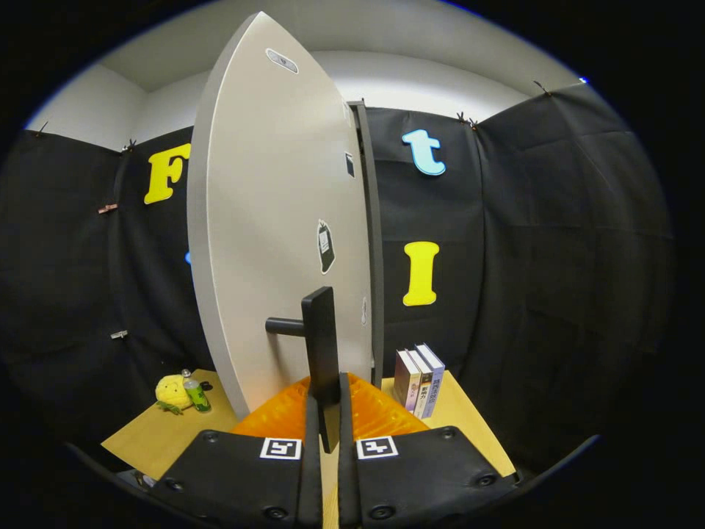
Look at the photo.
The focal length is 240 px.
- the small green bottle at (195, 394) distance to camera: 0.523 metres.
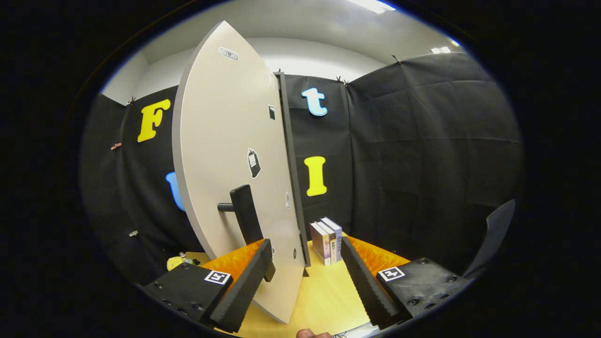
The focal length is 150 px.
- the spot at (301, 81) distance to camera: 0.931 metres.
